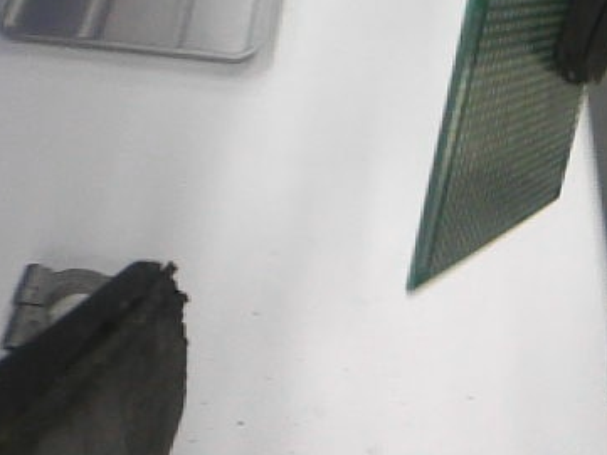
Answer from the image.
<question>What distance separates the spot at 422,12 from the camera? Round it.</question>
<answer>47 cm.</answer>
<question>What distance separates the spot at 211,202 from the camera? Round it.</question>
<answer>41 cm.</answer>
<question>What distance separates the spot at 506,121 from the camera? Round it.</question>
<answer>16 cm.</answer>
